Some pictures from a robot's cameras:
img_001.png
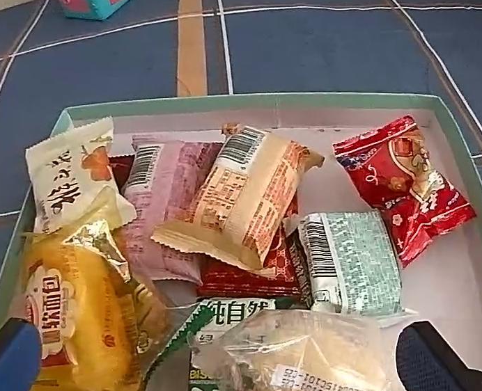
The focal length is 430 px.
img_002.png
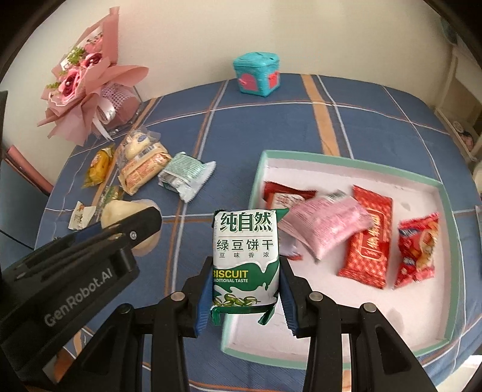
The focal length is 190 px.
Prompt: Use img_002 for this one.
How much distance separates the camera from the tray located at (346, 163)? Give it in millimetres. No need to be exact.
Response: 204 mm

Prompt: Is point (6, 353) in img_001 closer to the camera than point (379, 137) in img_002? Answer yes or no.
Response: yes

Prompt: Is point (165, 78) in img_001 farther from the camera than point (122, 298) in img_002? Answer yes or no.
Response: yes

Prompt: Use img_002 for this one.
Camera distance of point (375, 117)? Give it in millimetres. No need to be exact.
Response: 261 mm

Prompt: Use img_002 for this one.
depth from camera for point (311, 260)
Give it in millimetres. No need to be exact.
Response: 185 mm

